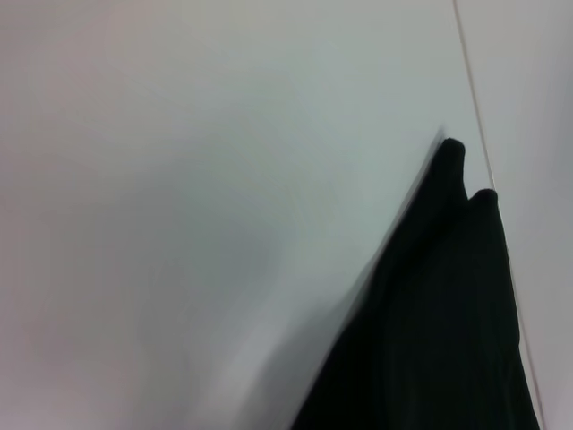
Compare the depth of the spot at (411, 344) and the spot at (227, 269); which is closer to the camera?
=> The nearer one is the spot at (227, 269).
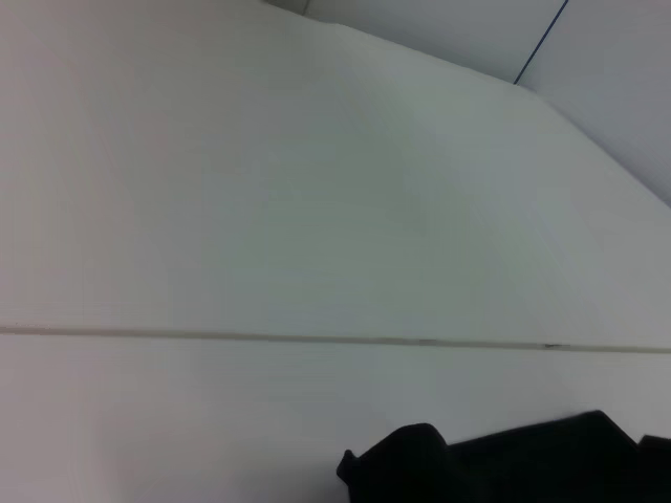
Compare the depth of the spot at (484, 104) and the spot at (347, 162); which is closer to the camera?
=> The nearer one is the spot at (347, 162).
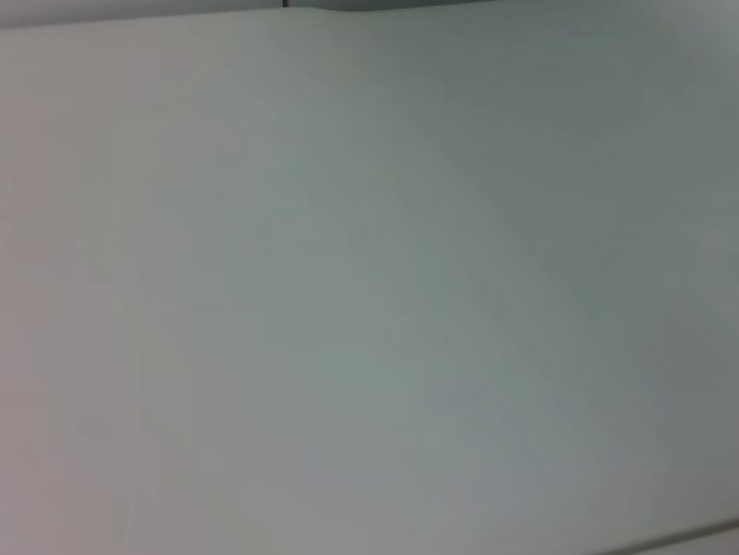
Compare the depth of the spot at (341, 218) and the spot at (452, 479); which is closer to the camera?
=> The nearer one is the spot at (452, 479).
